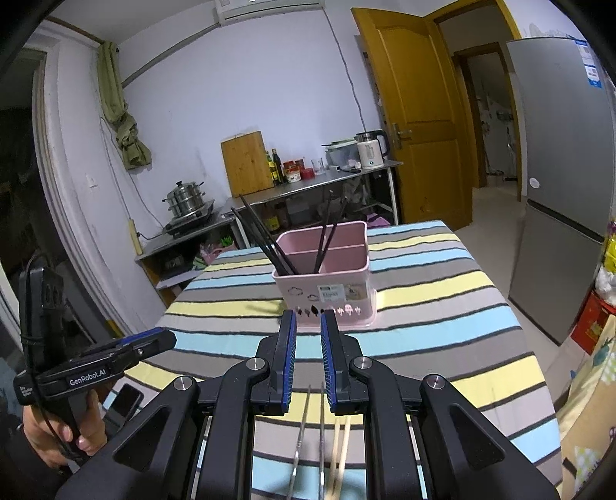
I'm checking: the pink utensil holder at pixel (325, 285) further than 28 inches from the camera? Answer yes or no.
no
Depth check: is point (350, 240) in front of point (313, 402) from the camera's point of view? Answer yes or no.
no
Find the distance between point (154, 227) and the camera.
61.4 inches
